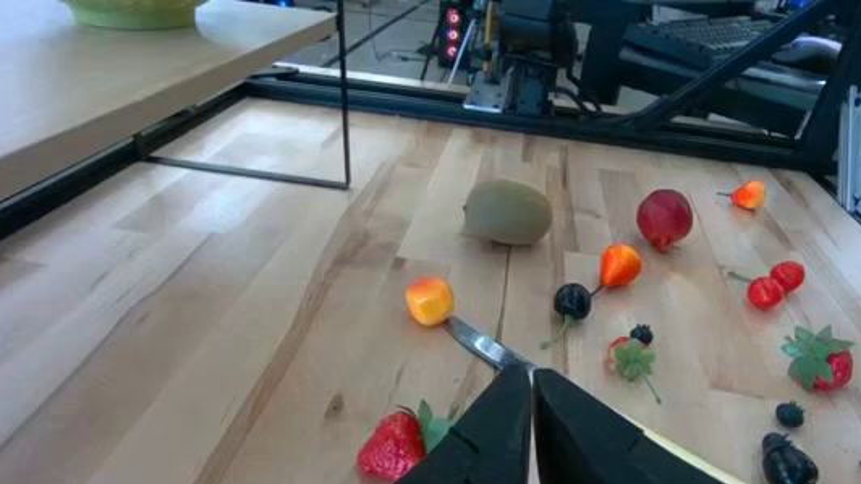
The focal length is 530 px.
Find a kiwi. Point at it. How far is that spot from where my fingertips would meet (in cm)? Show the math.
Where the fingertips would meet: pixel (532, 388), depth ≈ 11.0 cm
Kiwi: pixel (505, 208), depth ≈ 41.4 cm
Forward = object depth − fingertip depth = 41.4 − 11.0 = 30.4 cm
Right of the fingertips ≈ 0.7 cm
Down from the fingertips ≈ -8.9 cm
Distance = √(forward² + right² + down²) = √(30.4² + 0.7² + (-8.9)²) = 31.7 cm
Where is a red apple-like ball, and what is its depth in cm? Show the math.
Pixel: (664, 211)
Edges: (646, 236), (684, 198)
Size in the image = √((684 − 646)² + (236 − 198)²) = 54 px
Real size ≈ 4.4 cm
Depth = focal length × real size ÷ size in the image = 530 × 4.4 ÷ 54 = 43.2 cm
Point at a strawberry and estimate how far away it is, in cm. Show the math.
Pixel: (822, 358)
Edges: (816, 334), (819, 389)
Size in the image = √((819 − 816)² + (389 − 334)²) = 55 px
Real size ≈ 3.4 cm
Depth = focal length × real size ÷ size in the image = 530 × 3.4 ÷ 55 = 32.8 cm
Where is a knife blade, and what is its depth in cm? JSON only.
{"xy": [481, 345], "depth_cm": 32.8}
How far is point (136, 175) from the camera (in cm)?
46.9
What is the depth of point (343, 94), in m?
0.517
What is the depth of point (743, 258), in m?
0.462
